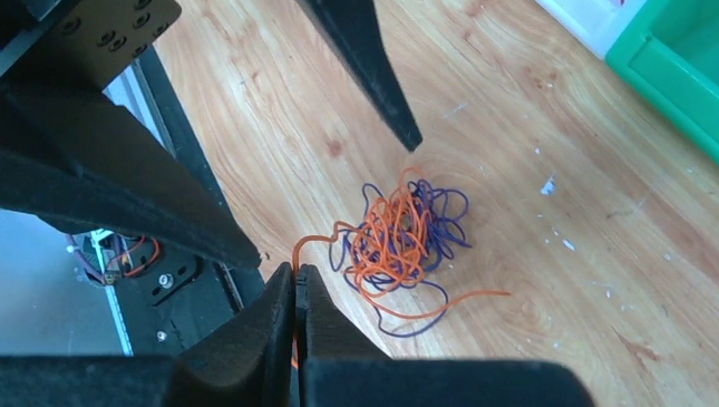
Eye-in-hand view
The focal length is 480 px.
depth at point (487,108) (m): 0.38
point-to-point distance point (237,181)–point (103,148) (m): 0.33
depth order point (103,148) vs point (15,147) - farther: point (103,148)
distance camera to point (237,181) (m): 0.45
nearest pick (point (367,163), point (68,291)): point (367,163)
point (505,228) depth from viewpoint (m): 0.35
